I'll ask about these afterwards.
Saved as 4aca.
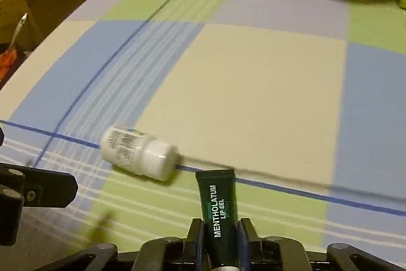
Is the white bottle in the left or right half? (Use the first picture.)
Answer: Left
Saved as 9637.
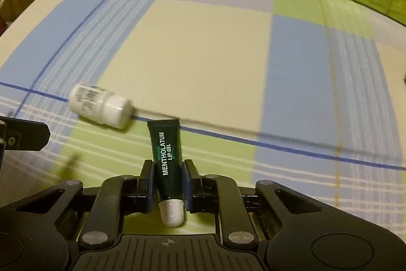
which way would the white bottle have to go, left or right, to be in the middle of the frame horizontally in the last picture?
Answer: Right
